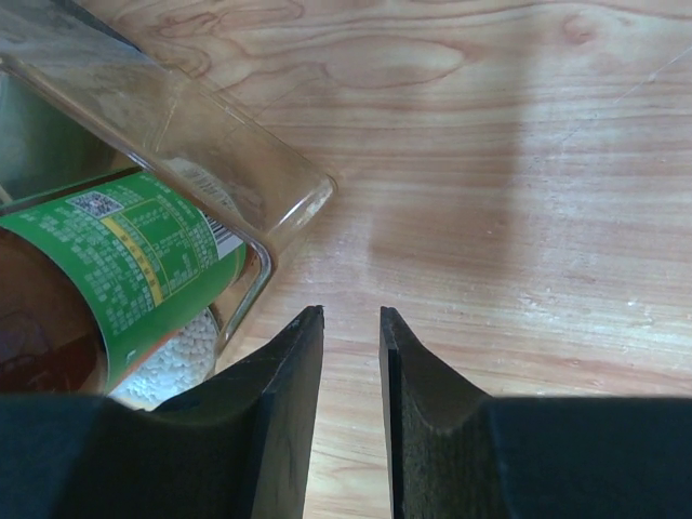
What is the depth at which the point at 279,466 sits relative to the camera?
0.083 metres

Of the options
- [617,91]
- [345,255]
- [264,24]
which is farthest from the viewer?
[345,255]

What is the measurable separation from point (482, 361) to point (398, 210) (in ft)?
0.222

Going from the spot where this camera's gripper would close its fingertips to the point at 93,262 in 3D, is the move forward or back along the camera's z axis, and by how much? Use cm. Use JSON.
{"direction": "back", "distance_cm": 4.3}

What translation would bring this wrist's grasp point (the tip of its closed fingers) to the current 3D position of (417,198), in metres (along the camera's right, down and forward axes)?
(0.023, -0.039, 0.008)

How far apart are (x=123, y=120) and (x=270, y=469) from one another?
87 millimetres

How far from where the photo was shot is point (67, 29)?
0.467ft

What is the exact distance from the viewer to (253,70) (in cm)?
15.6

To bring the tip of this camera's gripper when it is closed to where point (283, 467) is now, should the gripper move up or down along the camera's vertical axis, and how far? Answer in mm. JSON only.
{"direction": "down", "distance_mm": 20}

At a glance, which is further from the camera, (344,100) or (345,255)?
(345,255)

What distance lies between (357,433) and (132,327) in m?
0.128

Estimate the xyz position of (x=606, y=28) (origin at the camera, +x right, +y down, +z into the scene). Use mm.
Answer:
(71, -63, 123)

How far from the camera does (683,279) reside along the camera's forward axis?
14.3 centimetres

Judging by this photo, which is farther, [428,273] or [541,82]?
[428,273]

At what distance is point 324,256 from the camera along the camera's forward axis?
177 millimetres

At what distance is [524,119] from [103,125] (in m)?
0.114

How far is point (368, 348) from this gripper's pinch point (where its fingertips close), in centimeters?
4.5

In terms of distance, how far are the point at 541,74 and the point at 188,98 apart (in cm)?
10.8

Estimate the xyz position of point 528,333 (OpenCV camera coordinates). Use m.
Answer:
(0.067, 0.027, 0.166)

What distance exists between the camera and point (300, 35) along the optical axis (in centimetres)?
14.7

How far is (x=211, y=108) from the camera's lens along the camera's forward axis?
0.156 m

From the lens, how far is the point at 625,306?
0.498 ft

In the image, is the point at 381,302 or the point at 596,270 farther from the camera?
the point at 381,302

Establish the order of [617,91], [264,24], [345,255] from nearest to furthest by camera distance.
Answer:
[617,91]
[264,24]
[345,255]

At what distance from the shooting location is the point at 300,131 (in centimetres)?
16.0

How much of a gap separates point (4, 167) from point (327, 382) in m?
0.137

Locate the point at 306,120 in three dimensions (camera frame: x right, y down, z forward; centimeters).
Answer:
(-1.3, -4.7, 15.8)
